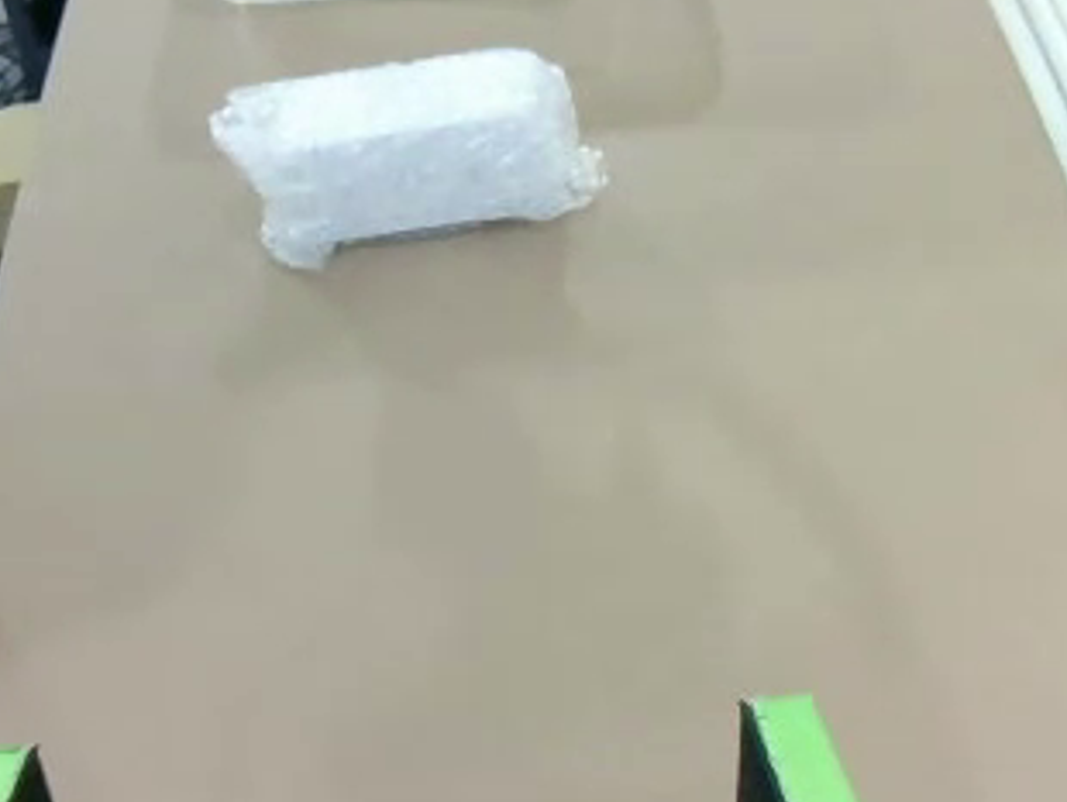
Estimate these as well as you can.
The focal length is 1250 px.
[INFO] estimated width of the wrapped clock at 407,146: 8.7 cm
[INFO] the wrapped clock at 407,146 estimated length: 16.3 cm
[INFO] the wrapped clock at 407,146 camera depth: 59.0 cm
